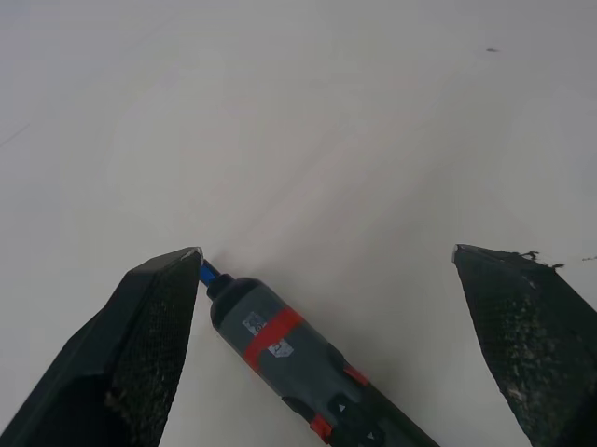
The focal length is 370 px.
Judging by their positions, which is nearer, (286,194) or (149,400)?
(149,400)

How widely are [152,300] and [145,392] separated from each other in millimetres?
16

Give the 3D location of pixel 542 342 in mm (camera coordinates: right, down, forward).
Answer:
(45, 22, 66)

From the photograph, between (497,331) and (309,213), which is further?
(309,213)

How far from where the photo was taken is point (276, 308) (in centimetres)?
16.7

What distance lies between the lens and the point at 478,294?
9.1 cm

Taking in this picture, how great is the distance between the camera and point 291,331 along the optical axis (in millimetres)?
161

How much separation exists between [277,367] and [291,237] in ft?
0.263

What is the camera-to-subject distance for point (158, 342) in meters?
0.071

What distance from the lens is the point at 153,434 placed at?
69 mm

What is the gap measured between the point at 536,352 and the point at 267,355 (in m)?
0.111

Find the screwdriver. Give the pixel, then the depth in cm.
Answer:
(279, 350), 15.6 cm

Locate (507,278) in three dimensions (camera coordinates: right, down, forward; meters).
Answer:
(0.044, 0.012, 0.077)

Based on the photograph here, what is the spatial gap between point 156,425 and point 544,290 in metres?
0.078

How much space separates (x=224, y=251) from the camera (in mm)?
216

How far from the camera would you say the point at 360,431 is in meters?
0.144

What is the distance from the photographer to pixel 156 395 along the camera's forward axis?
70mm

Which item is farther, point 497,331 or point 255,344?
point 255,344
